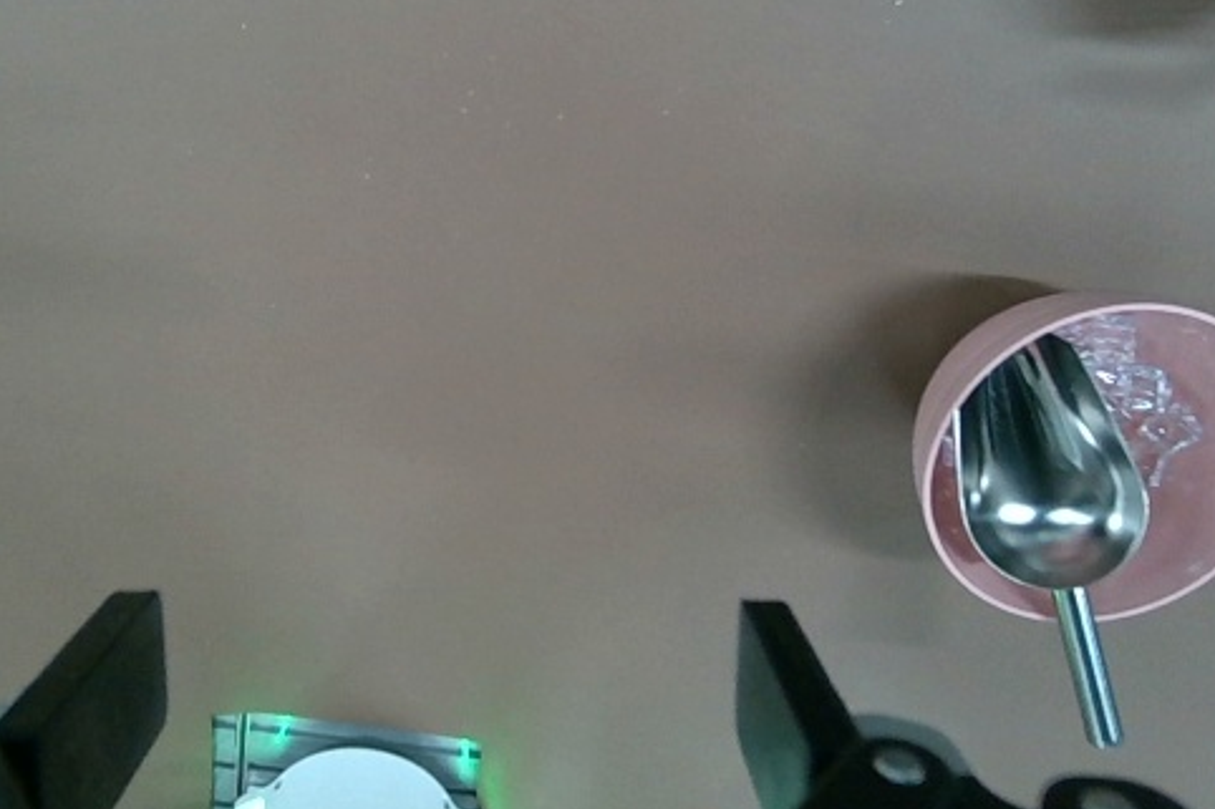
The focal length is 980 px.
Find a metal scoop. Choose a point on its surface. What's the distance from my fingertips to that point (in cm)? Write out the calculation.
Where the fingertips would meet: pixel (458, 621), depth ≈ 16.4 cm
Metal scoop: pixel (1052, 487), depth ≈ 54.5 cm
Forward = object depth - fingertip depth = 54.5 - 16.4 = 38.1 cm
Right of the fingertips ≈ 30.9 cm
Down from the fingertips ≈ 6.5 cm
Total distance = sqrt(forward^2 + right^2 + down^2) = sqrt(38.1^2 + 30.9^2 + 6.5^2) = 49.5 cm
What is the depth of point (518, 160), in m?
0.57
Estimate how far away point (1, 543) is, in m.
0.66
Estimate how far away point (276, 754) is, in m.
0.72
